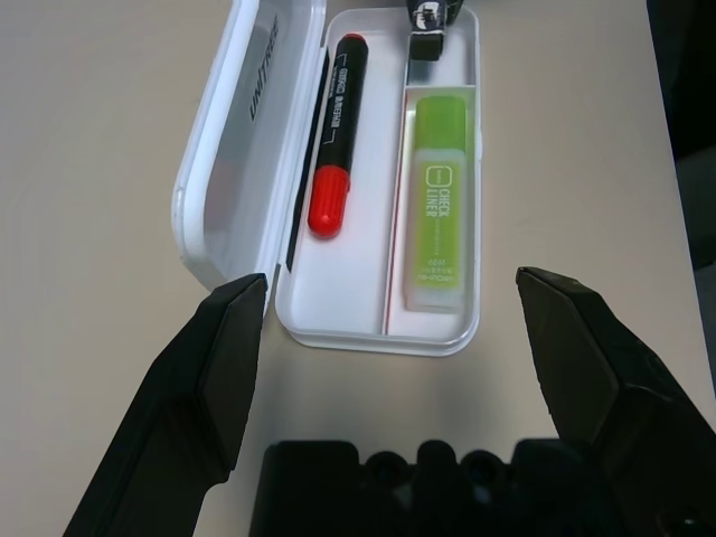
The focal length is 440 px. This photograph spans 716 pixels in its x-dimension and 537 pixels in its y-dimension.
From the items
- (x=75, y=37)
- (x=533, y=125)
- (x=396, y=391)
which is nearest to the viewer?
(x=396, y=391)

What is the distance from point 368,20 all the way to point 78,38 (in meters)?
0.198

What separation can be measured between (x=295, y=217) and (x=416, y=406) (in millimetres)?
100

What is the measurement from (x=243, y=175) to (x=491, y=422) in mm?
134

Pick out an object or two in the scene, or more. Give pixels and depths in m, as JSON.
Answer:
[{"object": "pencil case", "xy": [369, 291], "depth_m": 0.198}]

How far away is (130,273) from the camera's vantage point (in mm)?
219

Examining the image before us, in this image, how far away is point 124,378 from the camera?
0.643 feet

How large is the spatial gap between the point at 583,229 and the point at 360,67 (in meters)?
0.144

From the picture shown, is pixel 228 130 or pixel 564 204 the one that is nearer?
pixel 228 130

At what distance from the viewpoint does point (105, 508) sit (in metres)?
0.061

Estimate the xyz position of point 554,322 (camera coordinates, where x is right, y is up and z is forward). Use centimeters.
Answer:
(4.6, -1.2, 10.3)

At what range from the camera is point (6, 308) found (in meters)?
0.216

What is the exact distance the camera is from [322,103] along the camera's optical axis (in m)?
0.239

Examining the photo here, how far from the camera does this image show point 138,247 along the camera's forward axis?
224 millimetres

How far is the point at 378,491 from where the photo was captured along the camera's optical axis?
0.201ft

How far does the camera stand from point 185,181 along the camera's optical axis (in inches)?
4.61

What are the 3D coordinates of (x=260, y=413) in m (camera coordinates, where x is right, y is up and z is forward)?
(-0.041, -0.060, 0.184)

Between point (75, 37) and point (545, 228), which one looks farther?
point (75, 37)
